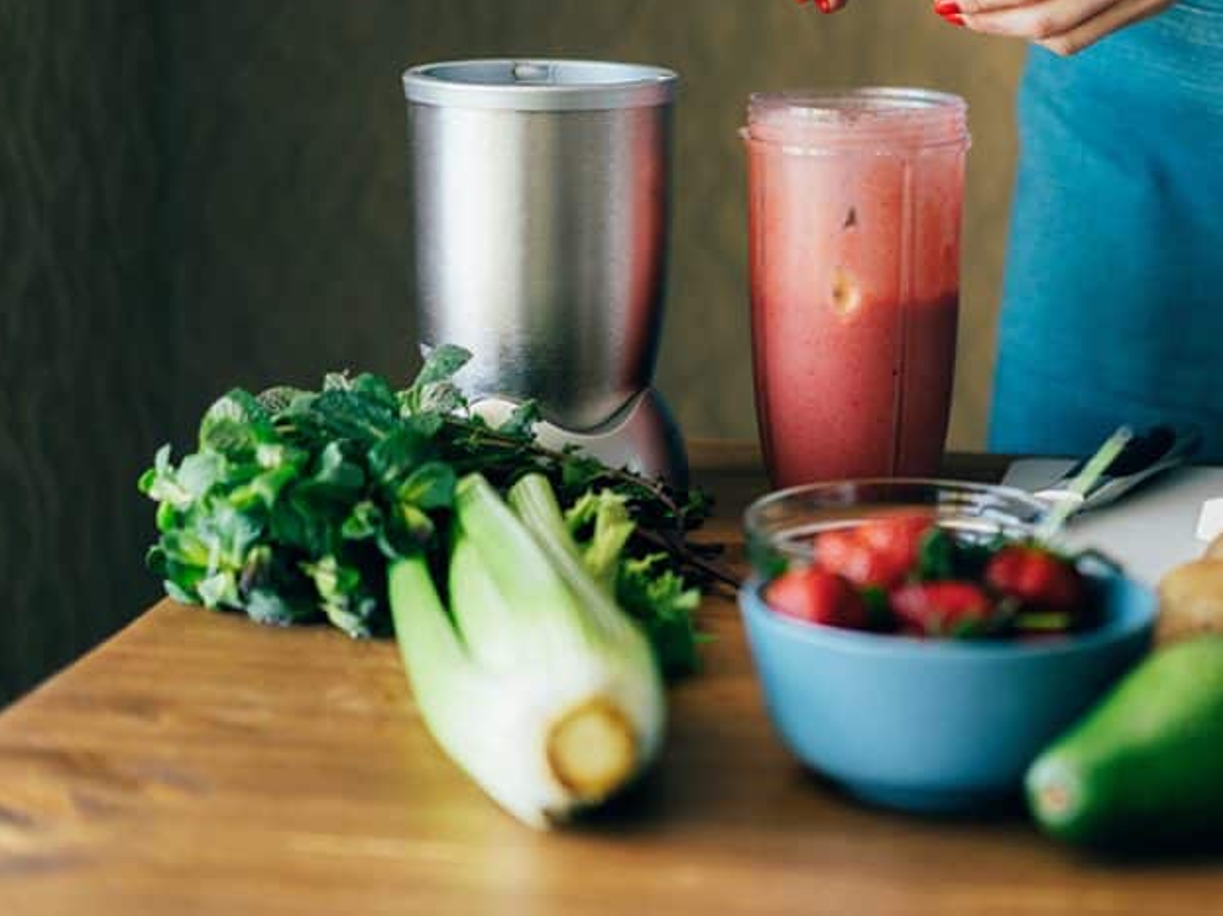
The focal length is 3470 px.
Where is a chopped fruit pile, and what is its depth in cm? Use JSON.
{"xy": [934, 584], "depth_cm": 116.6}
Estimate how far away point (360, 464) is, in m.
1.345
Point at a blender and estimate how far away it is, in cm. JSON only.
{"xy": [547, 244], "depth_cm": 151.7}
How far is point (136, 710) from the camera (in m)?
1.265
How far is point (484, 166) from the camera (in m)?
1.508
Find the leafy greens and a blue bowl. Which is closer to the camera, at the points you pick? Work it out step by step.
Leafy greens: at (392, 500), depth ≈ 132.7 cm
Blue bowl: at (936, 698), depth ≈ 114.0 cm
Depths: 114.0 < 132.7
Closer: blue bowl
